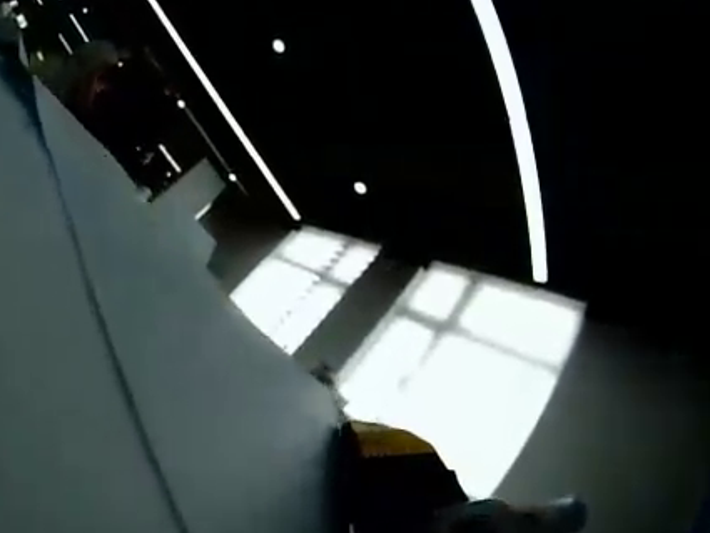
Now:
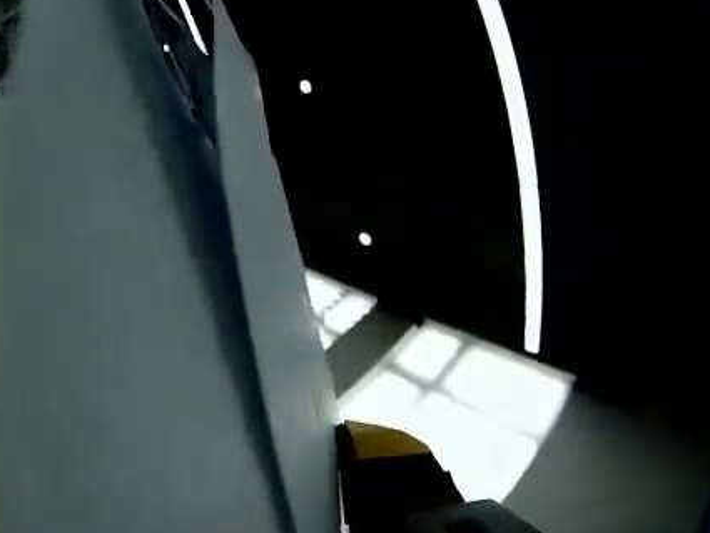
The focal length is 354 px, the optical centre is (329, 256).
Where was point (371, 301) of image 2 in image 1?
[375, 249]
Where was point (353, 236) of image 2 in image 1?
[347, 186]
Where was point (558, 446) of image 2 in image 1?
[577, 376]
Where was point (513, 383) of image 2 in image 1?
[526, 315]
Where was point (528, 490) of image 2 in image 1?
[550, 425]
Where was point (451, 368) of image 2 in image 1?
[464, 306]
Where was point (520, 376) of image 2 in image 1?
[532, 308]
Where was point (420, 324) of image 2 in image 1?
[426, 267]
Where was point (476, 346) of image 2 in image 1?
[486, 282]
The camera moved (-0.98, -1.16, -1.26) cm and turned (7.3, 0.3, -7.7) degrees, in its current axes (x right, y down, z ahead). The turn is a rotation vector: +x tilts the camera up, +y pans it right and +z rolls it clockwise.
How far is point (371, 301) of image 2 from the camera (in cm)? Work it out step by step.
Match in image 1: (375, 249)
Lens distortion: small
Without the rotation = (375, 249) rotated by (-7.3, -0.3, 7.7) degrees = (371, 300)
Parallax in y = 300 - 301 = -1 px, too small to triangulate
Estimated depth ≈ 414.7 cm
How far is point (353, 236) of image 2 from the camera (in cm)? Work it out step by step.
Match in image 1: (347, 186)
Lens distortion: small
Without the rotation = (347, 186) rotated by (-7.3, -0.3, 7.7) degrees = (351, 235)
Parallax in x = 351 - 353 = -2 px, too small to triangulate
Estimated depth ≈ 397.7 cm
